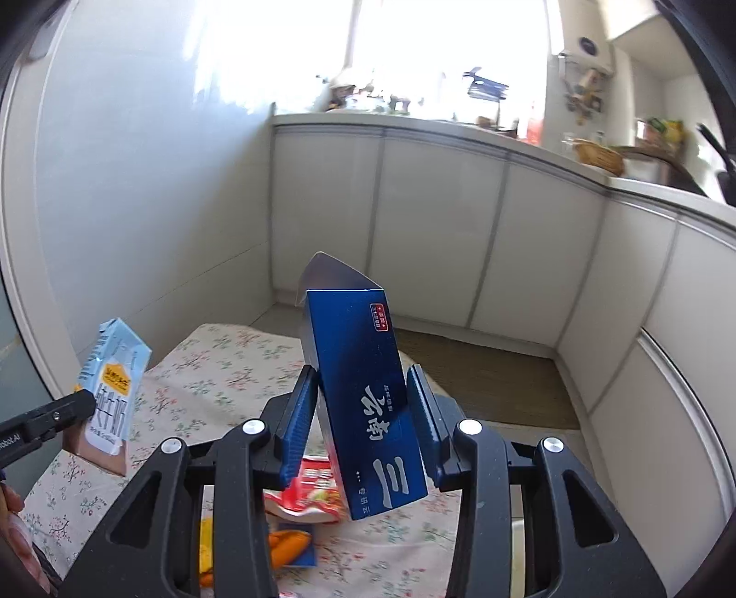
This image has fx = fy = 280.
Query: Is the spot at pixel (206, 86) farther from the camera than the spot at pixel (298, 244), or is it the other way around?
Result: The spot at pixel (298, 244).
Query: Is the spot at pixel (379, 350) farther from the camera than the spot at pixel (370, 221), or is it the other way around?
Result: The spot at pixel (370, 221).
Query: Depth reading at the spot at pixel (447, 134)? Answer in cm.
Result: 72 cm.
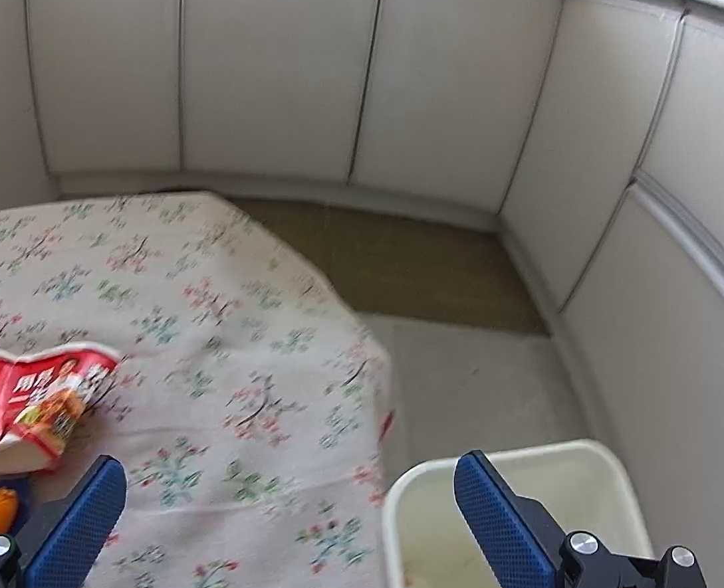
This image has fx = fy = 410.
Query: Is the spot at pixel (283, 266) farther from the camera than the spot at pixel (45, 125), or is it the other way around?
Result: The spot at pixel (45, 125).
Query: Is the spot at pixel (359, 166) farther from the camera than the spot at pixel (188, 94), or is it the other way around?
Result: The spot at pixel (359, 166).
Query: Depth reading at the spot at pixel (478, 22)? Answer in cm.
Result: 71 cm.
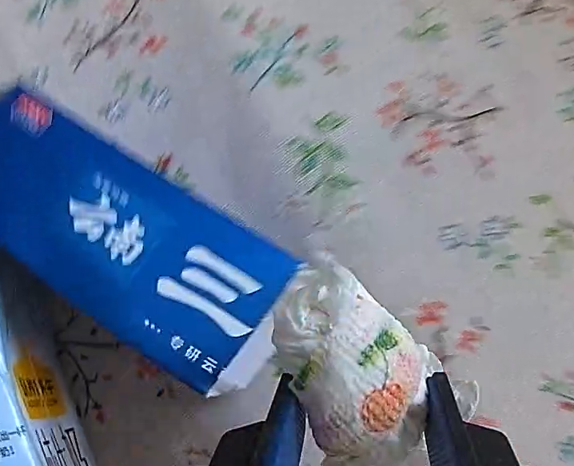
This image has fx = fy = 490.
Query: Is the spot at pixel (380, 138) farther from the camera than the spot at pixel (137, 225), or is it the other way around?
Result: The spot at pixel (380, 138).
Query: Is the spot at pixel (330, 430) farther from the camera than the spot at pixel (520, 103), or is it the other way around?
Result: The spot at pixel (520, 103).
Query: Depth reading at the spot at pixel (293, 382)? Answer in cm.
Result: 11 cm.
